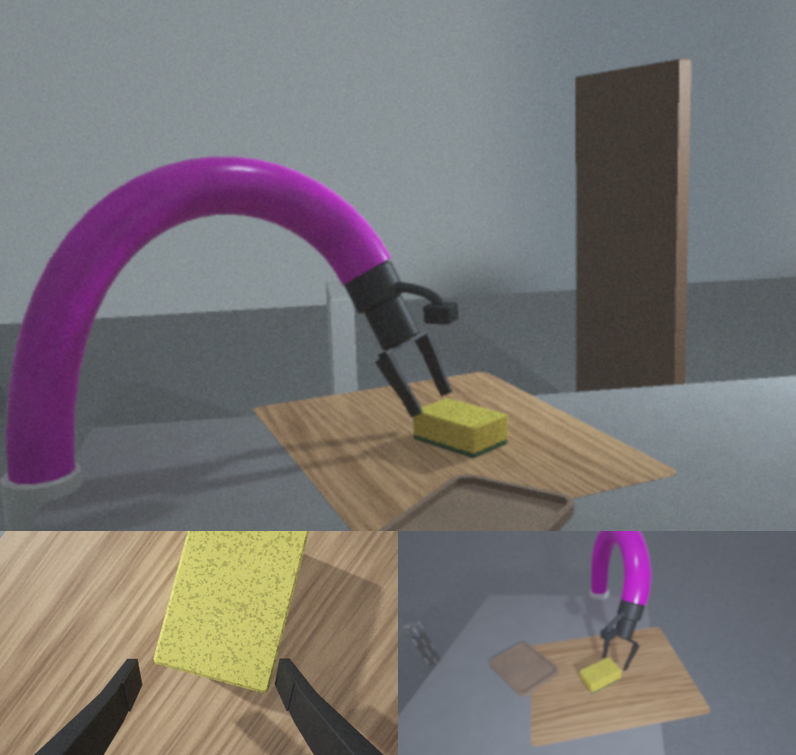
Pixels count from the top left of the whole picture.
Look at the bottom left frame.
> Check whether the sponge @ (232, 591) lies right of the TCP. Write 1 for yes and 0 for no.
1
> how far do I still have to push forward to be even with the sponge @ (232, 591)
21 mm.
